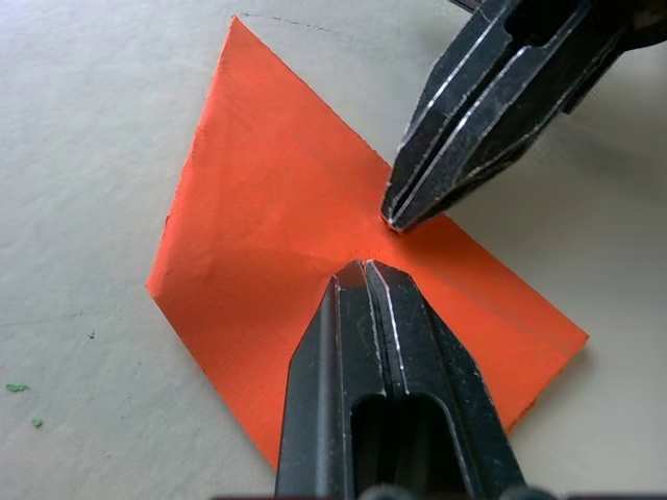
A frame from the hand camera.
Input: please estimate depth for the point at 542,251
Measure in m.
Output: 0.115 metres
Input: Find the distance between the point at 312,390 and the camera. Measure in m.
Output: 0.061 metres
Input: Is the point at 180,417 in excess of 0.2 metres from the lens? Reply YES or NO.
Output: NO
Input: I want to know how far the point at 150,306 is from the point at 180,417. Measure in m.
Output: 0.025 metres
